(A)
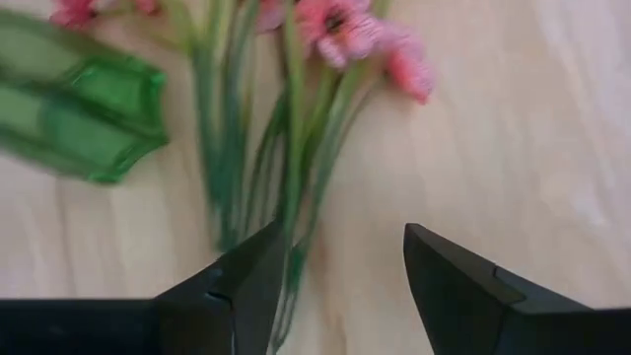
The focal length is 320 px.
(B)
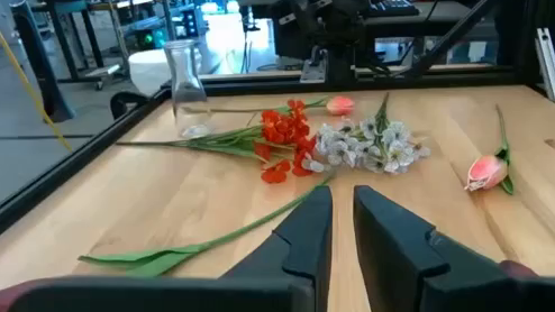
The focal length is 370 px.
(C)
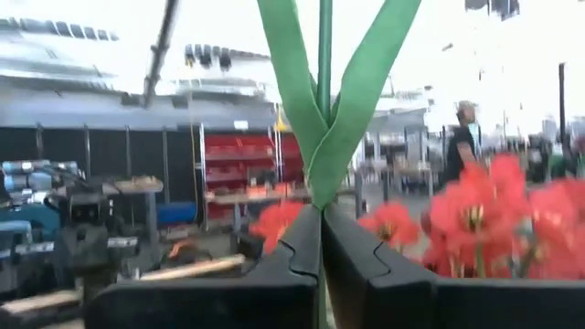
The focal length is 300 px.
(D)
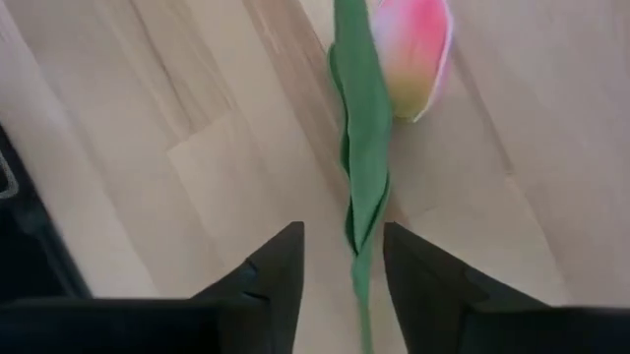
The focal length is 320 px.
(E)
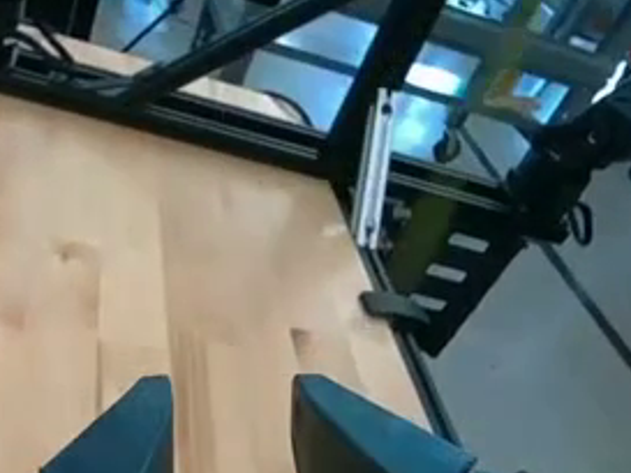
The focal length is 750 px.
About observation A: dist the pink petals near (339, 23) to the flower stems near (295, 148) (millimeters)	54
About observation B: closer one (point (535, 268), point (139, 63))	point (535, 268)
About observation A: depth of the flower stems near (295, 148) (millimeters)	138
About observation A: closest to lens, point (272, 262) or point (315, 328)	point (272, 262)
